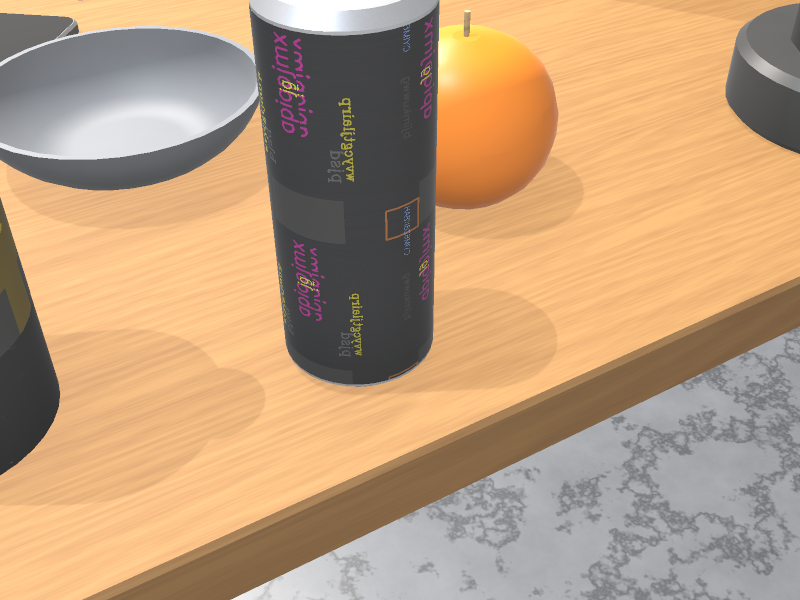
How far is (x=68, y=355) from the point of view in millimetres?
345

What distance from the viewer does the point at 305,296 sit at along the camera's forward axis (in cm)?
30.7

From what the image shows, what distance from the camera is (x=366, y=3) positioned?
0.250 m

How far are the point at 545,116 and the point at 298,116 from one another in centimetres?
14.7

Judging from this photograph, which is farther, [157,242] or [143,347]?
[157,242]

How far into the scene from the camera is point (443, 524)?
1126 mm

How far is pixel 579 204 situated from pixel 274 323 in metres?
0.148

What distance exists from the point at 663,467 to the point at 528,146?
90.0 cm

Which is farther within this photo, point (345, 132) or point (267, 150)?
point (267, 150)

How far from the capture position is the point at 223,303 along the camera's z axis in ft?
1.204

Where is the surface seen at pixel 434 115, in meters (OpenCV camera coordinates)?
(0.010, -0.054, 0.282)

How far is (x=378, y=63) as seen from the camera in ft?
0.832

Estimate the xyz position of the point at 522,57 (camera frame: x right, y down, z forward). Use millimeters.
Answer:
(49, -96, 380)

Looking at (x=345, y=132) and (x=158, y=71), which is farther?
(x=158, y=71)

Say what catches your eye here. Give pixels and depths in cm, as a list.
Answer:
- bowl [124,105]: 48.2 cm

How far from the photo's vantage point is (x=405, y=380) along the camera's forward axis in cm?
33.3

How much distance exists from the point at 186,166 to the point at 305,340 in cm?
12.8

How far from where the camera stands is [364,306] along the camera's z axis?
30.3 cm
